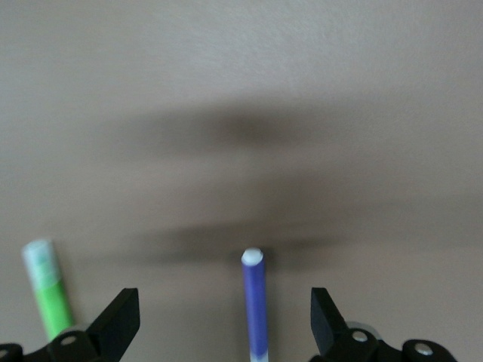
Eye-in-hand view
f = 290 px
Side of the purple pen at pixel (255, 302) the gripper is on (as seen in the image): left
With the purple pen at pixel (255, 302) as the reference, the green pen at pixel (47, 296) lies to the left in the picture.
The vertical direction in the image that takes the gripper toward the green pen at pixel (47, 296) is down.
